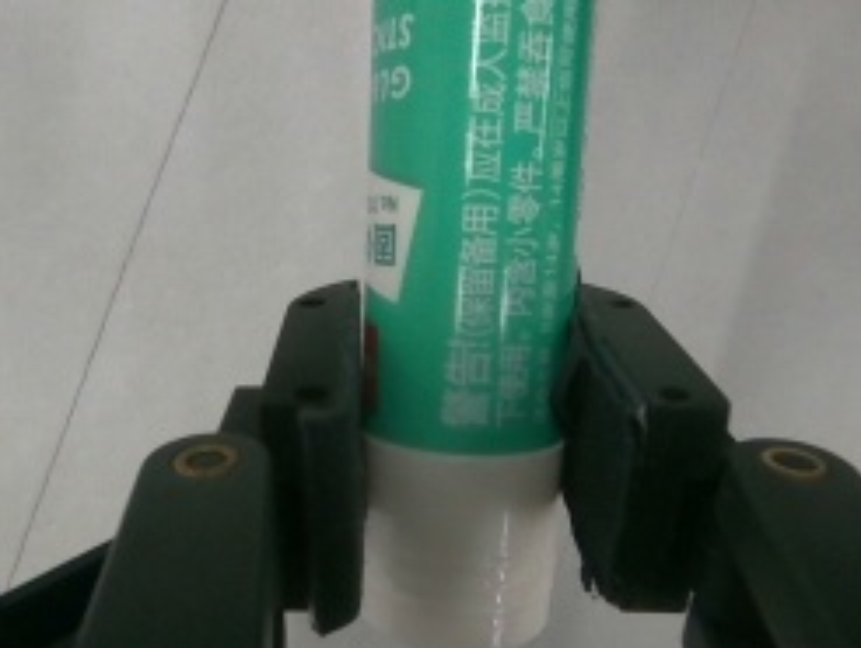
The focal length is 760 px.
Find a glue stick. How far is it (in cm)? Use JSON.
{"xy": [481, 61], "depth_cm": 6.9}
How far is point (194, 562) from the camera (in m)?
0.061
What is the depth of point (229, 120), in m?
0.135
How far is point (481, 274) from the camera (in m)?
0.074
